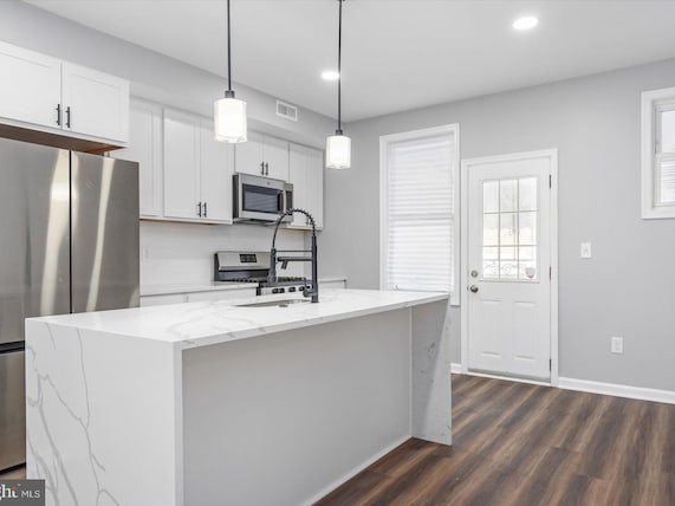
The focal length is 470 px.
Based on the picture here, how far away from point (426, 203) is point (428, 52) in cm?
169

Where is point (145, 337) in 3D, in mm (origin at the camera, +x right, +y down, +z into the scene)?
(-541, 239, 1338)

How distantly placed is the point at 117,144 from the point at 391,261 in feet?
9.62

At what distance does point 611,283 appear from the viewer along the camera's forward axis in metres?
3.83

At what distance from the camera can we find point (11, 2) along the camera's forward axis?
2.75 metres

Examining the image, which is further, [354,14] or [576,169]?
[576,169]

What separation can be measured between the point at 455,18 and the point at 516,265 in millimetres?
2220

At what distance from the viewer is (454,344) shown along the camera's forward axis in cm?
460

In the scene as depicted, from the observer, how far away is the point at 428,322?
2903 mm

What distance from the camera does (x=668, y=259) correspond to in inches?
142

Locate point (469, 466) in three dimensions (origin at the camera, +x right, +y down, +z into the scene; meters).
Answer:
(0.71, 1.14, 2.51)

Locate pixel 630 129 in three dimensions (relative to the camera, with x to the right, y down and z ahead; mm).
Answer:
(2344, -987, 3747)

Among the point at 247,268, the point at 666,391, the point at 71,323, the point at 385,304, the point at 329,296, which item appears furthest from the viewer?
the point at 247,268

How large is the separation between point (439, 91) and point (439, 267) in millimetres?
1696

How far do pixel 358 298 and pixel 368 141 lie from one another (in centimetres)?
309

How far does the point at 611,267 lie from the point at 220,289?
3.21m

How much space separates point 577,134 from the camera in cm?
398

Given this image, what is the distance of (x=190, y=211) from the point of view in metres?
3.93

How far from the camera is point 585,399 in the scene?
3690mm

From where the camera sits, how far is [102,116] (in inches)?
123

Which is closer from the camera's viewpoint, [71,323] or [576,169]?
[71,323]

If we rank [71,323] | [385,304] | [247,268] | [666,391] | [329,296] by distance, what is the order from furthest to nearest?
[247,268] → [666,391] → [329,296] → [385,304] → [71,323]

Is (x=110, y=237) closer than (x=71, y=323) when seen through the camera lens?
No
